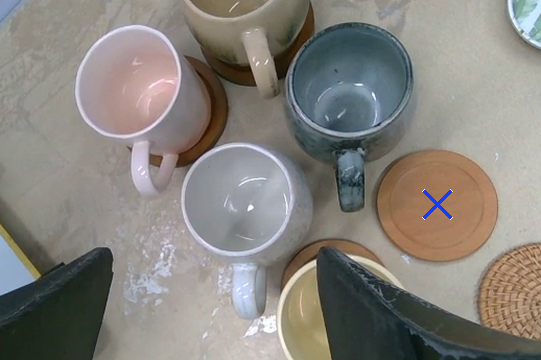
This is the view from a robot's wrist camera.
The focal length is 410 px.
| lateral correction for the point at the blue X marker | right |
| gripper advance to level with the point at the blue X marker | 13 centimetres |
